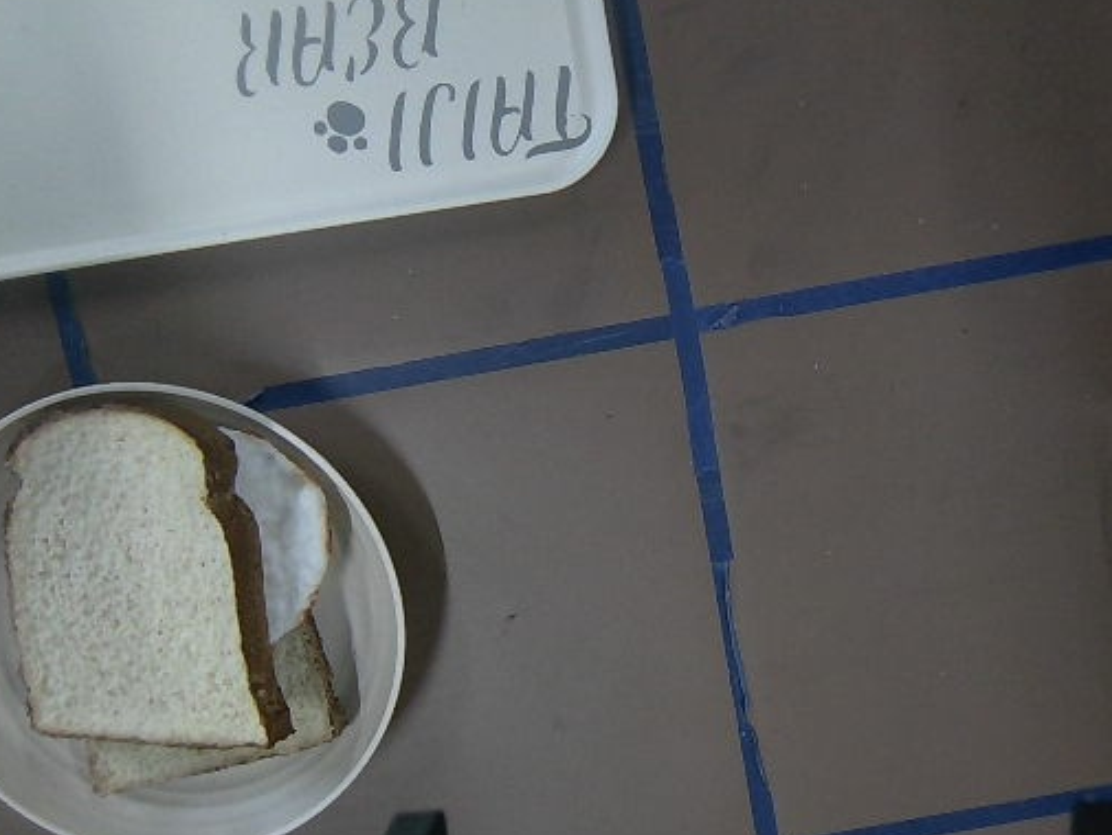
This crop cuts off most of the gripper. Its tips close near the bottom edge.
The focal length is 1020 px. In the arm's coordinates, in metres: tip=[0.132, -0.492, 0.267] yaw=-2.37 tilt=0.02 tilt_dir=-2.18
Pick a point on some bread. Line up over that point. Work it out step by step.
Bread: at (132, 537)
Going straight down, the gripper lands at: (695, 529)
Offset right in the image ≈ -0.214 m
Offset up in the image ≈ 0.010 m
Image right, in the arm's axes = (cos(yaw), sin(yaw)) = (cos(-2.37), sin(-2.37)) = (-0.717, -0.697)
Image up, in the arm's axes = (-sin(yaw), cos(yaw)) = (0.697, -0.717)
Move = offset right * image right + offset up * image up = -0.214 * (-0.717, -0.697) + 0.010 * (0.697, -0.717) = (0.160, 0.142) m
Target = tip + move = (0.132, -0.492) + (0.160, 0.142) = (0.292, -0.350) m
Distance to move = sqrt(0.160^2 + 0.142^2) = 0.214 m
Lined up to begin with (within 0.02 m)? 0.214 >= 0.02, so no
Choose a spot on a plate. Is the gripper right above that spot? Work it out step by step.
Plate: at (225, 811)
Going straight down, the gripper lands at: (695, 529)
Offset right in the image ≈ -0.203 m
Offset up in the image ≈ -0.115 m
Image right, in the arm's axes = (cos(yaw), sin(yaw)) = (cos(-2.37), sin(-2.37)) = (-0.717, -0.697)
Image up, in the arm's axes = (-sin(yaw), cos(yaw)) = (0.697, -0.717)
Move = offset right * image right + offset up * image up = -0.203 * (-0.717, -0.697) + (-0.115) * (0.697, -0.717) = (0.065, 0.224) m
Target = tip + move = (0.132, -0.492) + (0.065, 0.224) = (0.197, -0.268) m
Distance to move = sqrt(0.065^2 + 0.224^2) = 0.233 m
Lined up (within 0.02 m)? 0.233 >= 0.02, so no
